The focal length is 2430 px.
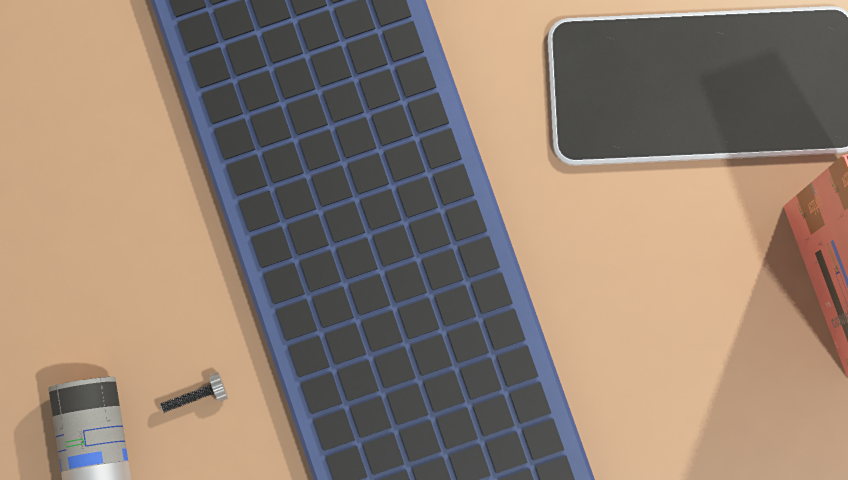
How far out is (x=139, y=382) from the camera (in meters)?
1.208

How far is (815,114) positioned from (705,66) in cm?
6.0

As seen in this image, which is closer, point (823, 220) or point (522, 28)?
point (823, 220)

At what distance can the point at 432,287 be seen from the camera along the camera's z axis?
1.196m

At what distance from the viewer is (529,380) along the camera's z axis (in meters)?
1.194

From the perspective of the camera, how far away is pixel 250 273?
1.200m

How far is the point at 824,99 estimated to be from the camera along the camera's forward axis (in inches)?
47.84

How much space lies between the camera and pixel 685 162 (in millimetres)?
1220

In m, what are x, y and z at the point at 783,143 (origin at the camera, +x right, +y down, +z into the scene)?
(0.179, -0.048, 1.213)

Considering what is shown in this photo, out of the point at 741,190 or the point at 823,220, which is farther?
the point at 741,190

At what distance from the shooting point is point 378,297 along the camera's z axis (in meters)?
1.196

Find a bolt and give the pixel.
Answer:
(198, 394)

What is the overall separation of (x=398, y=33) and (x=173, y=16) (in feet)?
0.370

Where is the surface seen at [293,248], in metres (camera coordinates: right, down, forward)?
(-0.064, 0.004, 1.202)

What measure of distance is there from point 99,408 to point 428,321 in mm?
165

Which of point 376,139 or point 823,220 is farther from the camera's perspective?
point 376,139

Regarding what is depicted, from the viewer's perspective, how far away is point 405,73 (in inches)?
47.56

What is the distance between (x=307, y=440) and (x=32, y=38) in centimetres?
24.7
